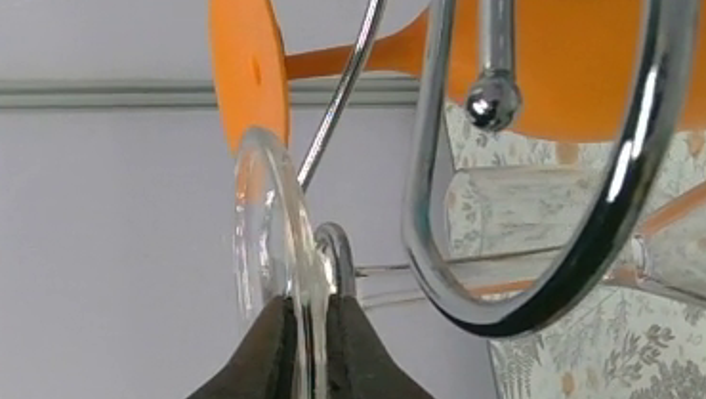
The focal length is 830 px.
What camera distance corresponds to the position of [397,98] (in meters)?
1.12

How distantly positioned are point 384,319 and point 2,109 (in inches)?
20.94

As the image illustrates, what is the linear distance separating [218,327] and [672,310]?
530 millimetres

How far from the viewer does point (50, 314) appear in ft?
3.01

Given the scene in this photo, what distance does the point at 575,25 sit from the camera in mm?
247

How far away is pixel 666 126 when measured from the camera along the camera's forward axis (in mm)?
61

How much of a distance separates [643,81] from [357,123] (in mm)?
1048

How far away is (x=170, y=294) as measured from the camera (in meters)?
0.96

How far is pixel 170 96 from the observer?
3.397 feet

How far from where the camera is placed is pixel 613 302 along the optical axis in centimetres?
67.3

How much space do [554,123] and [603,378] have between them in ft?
1.56

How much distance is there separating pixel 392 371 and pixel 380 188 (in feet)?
3.19

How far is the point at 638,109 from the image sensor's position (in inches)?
2.44

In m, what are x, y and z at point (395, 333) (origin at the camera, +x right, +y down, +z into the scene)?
(0.051, 0.162, 1.004)

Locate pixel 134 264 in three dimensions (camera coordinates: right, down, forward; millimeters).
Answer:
(-258, 77, 961)

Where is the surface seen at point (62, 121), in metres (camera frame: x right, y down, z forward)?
(-0.361, -0.096, 1.006)

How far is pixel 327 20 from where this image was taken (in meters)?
0.96
